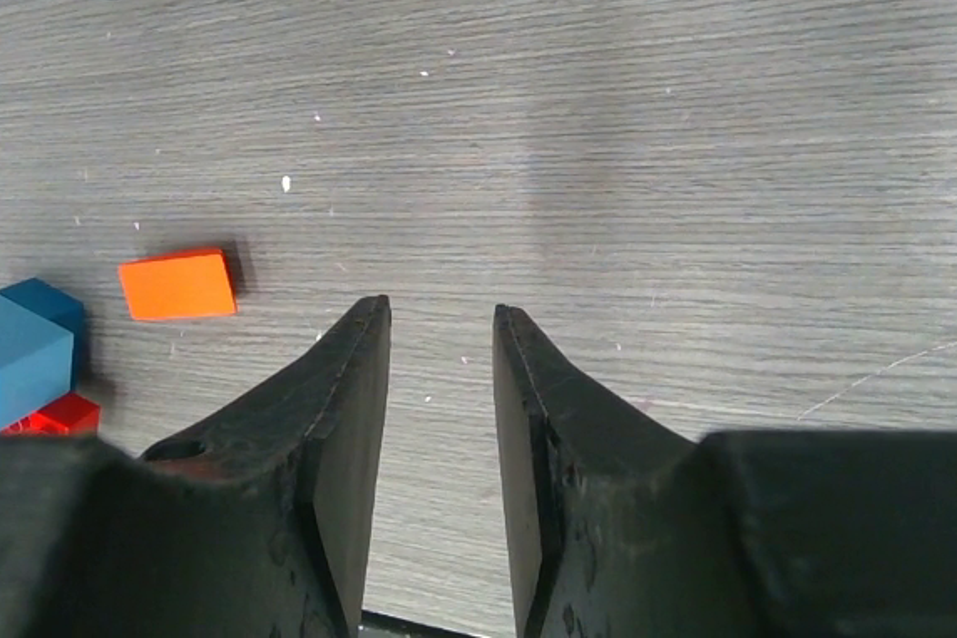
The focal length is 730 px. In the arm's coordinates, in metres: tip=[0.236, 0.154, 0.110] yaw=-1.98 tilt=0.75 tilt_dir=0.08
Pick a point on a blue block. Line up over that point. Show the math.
Blue block: at (15, 379)
Spot straight below the gripper: (561, 225)
Offset right in the picture ≈ -0.208 m
Offset up in the picture ≈ -0.073 m
Picture right, in the arm's axes = (cos(yaw), sin(yaw)) = (cos(-1.98), sin(-1.98)) = (-0.398, -0.917)
Picture up, in the arm's axes = (-sin(yaw), cos(yaw)) = (0.917, -0.398)
Move = offset right · picture right + offset up · picture up = -0.208 · (-0.398, -0.917) + (-0.073) · (0.917, -0.398) = (0.016, 0.220) m
New position = tip + move = (0.236, 0.154) + (0.016, 0.220) = (0.252, 0.374) m
Length of the move = √(0.016² + 0.220²) = 0.221 m
Already lined up (within 0.02 m)? 0.221 ≥ 0.02, so no
